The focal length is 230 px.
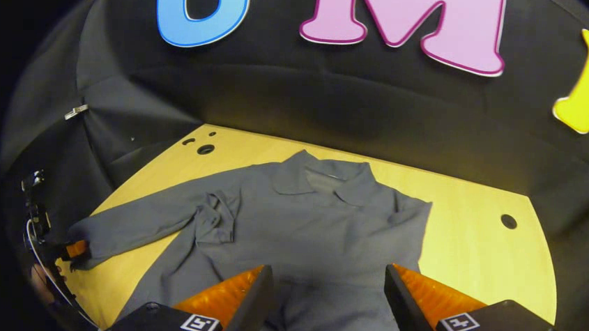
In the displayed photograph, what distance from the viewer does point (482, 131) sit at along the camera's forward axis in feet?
1.13

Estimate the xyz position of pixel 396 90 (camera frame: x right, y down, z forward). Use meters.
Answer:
(0.192, -0.167, 0.376)

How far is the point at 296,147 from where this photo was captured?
0.63m

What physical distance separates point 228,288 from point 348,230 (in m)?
0.31

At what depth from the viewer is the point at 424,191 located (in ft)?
1.51

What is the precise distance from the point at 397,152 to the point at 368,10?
15.11 inches

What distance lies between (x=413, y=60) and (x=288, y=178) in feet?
1.24

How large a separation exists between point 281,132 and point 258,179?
19.7cm

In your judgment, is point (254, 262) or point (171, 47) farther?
point (171, 47)

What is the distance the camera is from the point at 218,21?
35.7 centimetres

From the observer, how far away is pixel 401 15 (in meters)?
0.25

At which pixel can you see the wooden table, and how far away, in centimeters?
[477, 252], 29.8 centimeters

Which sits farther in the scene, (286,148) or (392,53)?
(286,148)

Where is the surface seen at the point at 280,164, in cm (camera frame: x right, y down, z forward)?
(-3.4, -0.2, 54.3)

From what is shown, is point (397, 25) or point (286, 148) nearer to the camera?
point (397, 25)

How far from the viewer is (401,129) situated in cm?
45.0

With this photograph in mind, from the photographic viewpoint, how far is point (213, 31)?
38.0cm

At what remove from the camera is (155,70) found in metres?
0.50
